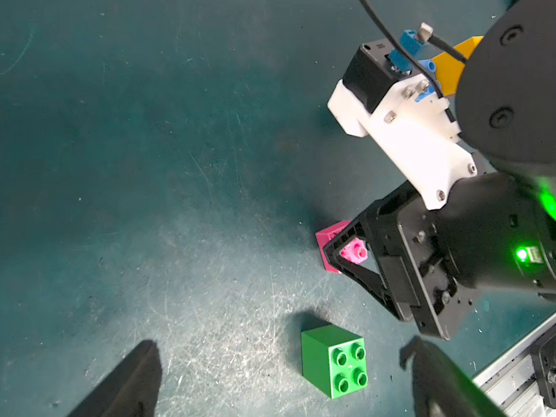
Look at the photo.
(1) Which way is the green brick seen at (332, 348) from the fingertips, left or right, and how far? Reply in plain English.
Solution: 0.03 m to the right, approximately.
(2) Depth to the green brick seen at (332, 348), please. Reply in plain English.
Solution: The green brick seen at (332, 348) sits about 0.22 m away.
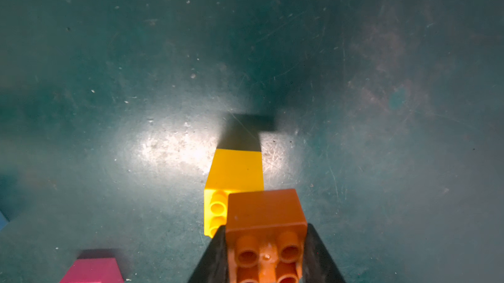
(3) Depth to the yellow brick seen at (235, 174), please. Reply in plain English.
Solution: The yellow brick seen at (235, 174) sits about 0.12 m away.
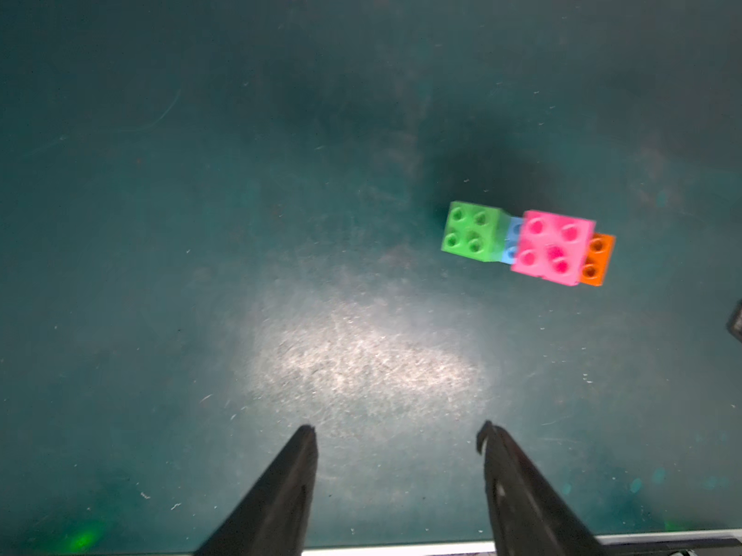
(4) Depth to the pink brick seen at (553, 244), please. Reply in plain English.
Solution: The pink brick seen at (553, 244) sits about 0.17 m away.
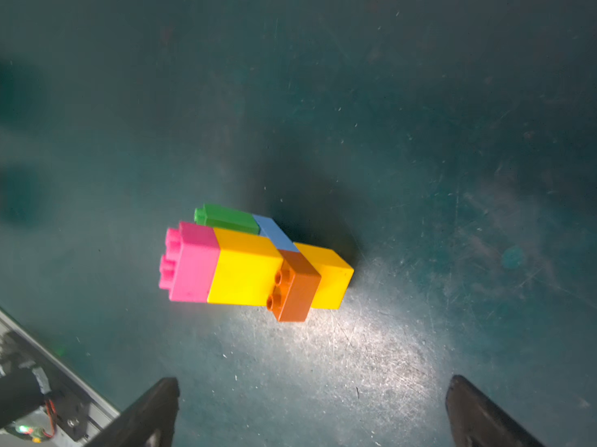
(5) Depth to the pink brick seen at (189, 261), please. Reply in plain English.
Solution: The pink brick seen at (189, 261) sits about 0.14 m away.
